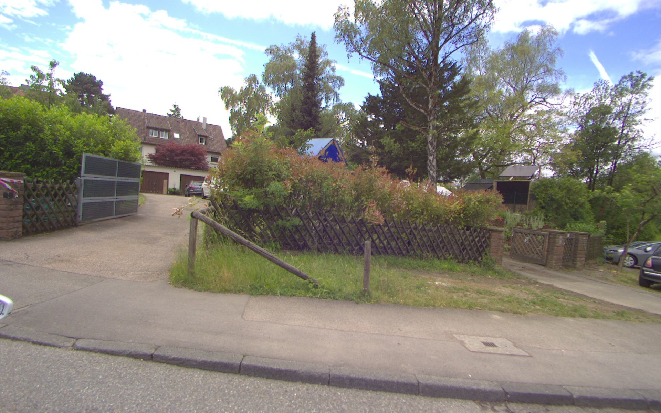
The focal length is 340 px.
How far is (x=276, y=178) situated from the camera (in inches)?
283

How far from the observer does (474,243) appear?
9.21 meters

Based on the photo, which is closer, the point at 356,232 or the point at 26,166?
the point at 356,232

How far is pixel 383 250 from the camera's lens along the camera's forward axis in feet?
27.3

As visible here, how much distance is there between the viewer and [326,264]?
6746mm

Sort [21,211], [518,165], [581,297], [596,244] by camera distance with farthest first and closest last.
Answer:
[518,165], [596,244], [581,297], [21,211]

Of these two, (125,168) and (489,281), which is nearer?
(489,281)

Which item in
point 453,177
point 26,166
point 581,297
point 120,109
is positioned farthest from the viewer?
point 120,109

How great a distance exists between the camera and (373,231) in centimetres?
829

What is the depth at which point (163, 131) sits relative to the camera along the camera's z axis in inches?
1857

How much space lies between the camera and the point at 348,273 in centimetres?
630

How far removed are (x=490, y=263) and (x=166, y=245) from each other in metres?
8.17

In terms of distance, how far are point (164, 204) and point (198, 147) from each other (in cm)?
2989

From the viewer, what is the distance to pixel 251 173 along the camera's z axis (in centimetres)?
707

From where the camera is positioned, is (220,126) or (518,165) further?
(220,126)

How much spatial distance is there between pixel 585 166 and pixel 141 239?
31769 millimetres

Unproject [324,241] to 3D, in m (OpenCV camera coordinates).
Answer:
(-0.16, 0.56, 7.66)

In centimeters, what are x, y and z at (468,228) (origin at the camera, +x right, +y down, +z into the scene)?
(425, 39, 1062)

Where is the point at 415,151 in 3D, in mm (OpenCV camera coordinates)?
(4029, -2990, 16426)

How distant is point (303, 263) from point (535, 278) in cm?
676

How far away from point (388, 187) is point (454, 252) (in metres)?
2.95

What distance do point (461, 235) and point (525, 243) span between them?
607 centimetres

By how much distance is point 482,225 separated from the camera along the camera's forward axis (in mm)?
9702
